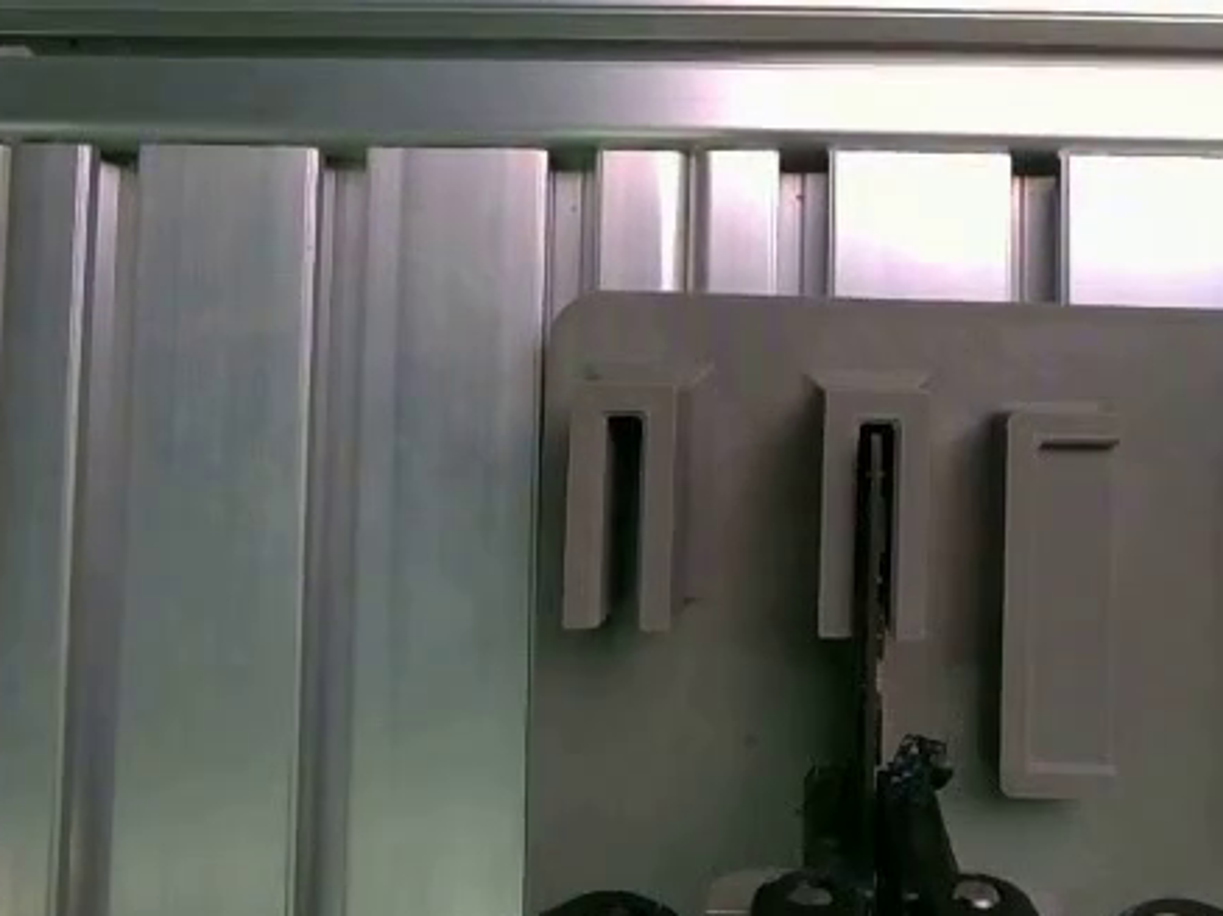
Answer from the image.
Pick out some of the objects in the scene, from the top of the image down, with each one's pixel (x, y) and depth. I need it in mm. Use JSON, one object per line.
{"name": "dark gray block", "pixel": [853, 400], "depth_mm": 166}
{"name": "dark gray block", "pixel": [629, 456], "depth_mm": 165}
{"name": "dark gray block", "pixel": [1059, 509], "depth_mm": 171}

